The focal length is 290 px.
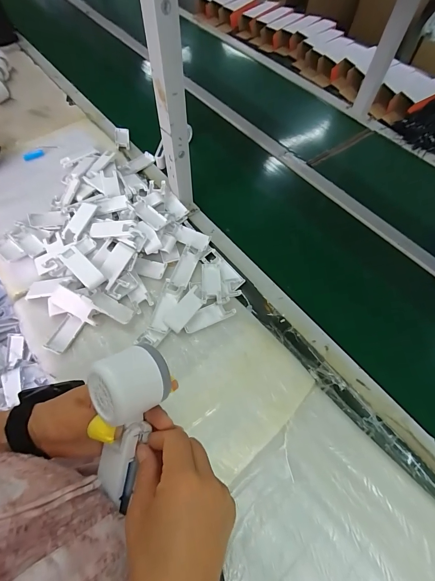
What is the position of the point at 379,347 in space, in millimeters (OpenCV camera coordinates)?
(451, 159, 795)

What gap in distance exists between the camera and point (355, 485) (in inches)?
17.09

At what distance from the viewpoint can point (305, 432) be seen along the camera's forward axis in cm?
46.9

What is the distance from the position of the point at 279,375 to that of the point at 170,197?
0.47 metres

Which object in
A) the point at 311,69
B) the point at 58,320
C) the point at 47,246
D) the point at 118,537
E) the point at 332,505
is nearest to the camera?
the point at 118,537

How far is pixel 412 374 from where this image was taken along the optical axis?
29.32 inches

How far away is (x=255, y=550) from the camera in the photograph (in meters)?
0.40

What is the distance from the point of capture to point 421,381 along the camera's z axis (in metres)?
0.73

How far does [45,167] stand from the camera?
0.76 meters

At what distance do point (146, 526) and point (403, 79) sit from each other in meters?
1.31

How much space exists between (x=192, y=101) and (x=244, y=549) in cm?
111.1

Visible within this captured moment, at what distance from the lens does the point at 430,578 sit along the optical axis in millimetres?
385

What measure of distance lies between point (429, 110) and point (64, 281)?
1167mm

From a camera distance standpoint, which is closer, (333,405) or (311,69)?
(333,405)

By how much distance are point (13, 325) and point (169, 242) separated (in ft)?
1.70

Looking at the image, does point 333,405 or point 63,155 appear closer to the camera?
point 333,405

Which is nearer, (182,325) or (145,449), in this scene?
(145,449)

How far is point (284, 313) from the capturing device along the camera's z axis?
0.58 metres

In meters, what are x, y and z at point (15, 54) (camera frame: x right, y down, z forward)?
(-0.736, -0.858, 1.042)

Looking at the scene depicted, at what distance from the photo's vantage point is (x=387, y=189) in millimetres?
831

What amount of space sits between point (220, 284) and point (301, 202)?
378 mm

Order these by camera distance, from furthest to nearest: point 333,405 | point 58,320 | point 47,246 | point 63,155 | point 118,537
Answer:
point 63,155 > point 47,246 > point 58,320 > point 333,405 > point 118,537

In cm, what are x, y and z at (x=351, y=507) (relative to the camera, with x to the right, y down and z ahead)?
(20.0, 32.2, 42.6)
